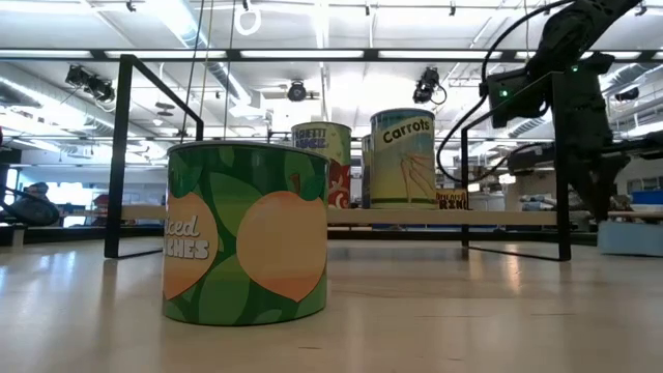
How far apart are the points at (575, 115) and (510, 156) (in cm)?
8.8
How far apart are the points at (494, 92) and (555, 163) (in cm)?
12.3
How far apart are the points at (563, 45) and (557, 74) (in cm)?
3.5
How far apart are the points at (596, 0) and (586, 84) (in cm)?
11.5
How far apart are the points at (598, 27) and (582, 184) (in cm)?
20.2
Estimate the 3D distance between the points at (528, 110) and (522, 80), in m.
0.042
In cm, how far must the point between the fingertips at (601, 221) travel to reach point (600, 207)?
1.8
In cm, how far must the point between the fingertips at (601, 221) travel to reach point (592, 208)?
1.9
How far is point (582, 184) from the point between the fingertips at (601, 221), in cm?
4.9
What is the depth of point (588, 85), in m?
0.422
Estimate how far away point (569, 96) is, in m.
0.429
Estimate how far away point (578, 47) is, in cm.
43.4
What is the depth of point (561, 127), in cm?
43.3
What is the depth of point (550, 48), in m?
0.432
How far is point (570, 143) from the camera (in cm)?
41.6
